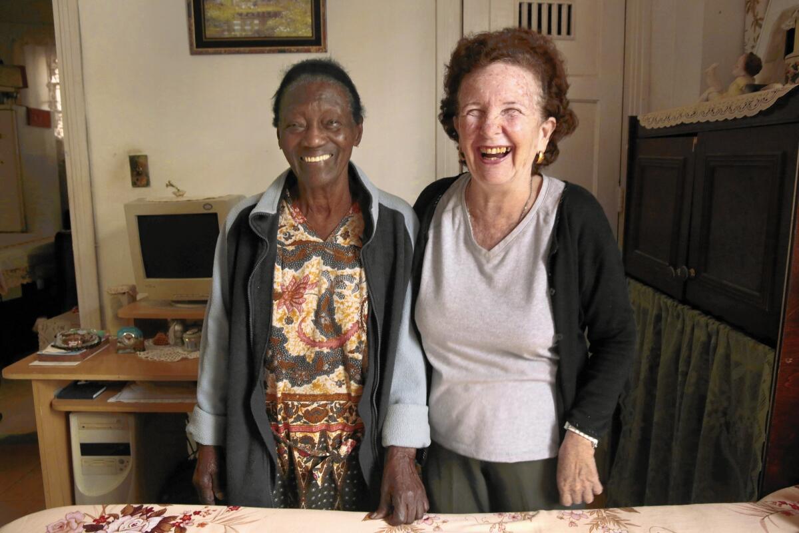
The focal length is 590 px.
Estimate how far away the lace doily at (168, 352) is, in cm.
204.5
